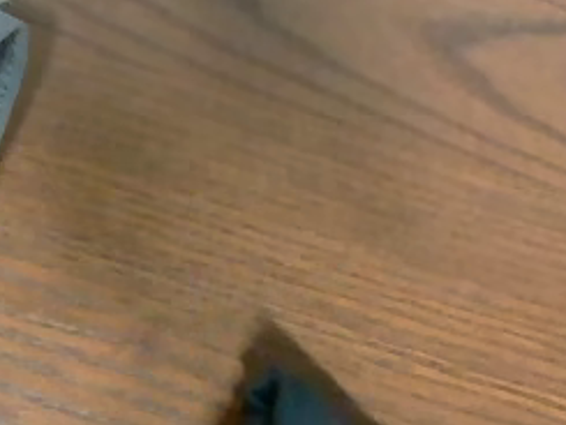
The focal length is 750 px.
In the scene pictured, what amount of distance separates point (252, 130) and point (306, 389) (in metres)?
0.12

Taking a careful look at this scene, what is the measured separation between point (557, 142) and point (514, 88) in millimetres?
34

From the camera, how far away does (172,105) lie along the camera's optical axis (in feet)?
1.08

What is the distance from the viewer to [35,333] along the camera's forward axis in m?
0.29

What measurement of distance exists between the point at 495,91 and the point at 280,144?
0.379ft

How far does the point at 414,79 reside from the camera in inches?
14.56

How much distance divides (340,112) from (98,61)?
0.370ft

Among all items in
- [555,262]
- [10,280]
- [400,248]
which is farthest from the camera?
[555,262]

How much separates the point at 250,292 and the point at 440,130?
4.84 inches

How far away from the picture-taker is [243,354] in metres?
0.31

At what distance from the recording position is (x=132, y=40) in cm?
33.2

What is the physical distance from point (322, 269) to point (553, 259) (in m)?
0.12

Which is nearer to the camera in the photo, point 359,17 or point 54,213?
point 54,213

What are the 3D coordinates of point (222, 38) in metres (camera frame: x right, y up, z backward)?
(-0.029, 0.080, -0.345)

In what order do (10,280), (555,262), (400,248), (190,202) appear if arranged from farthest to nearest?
(555,262) > (400,248) > (190,202) > (10,280)

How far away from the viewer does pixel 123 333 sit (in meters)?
0.30

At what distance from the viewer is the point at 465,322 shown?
13.67 inches

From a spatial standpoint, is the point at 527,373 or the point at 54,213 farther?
the point at 527,373

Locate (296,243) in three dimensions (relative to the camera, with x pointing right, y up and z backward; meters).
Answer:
(0.005, -0.014, -0.332)

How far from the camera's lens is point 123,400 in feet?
0.96

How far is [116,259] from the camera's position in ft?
1.00

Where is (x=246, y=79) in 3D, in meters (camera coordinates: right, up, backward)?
(-0.018, 0.060, -0.344)

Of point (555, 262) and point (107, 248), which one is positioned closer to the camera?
point (107, 248)
